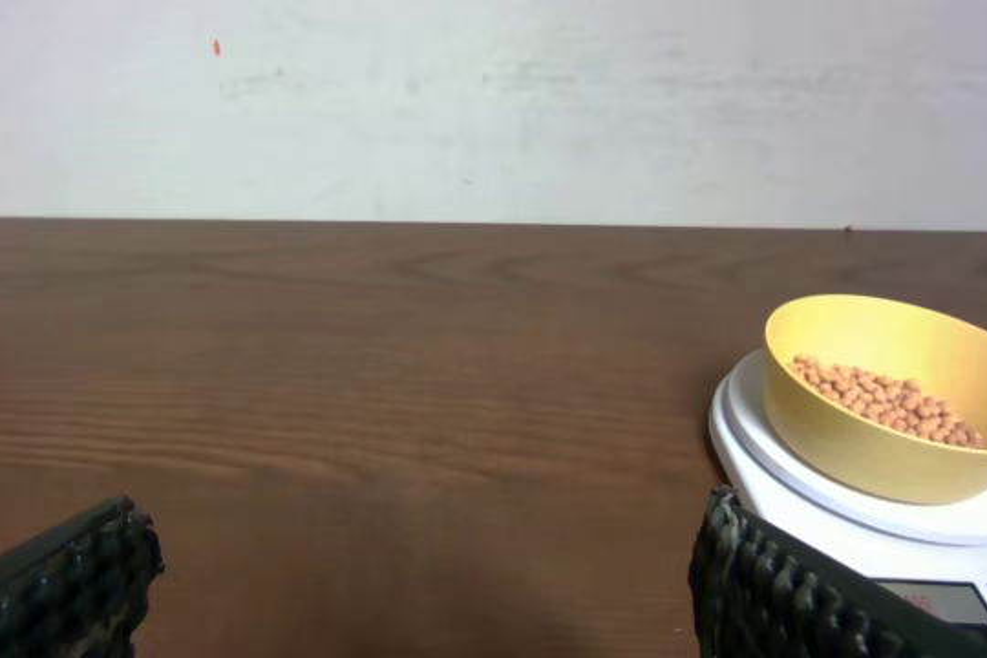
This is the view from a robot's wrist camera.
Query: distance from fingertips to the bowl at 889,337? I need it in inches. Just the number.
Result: 13.1
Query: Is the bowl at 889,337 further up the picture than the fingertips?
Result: yes
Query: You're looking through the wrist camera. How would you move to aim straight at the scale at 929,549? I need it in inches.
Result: right: 8.6, down: 5.0
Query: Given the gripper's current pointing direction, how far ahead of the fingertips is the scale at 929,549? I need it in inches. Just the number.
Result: 4.7
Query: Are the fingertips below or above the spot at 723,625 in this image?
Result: above
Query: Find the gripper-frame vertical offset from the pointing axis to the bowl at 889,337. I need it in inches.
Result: down: 2.8
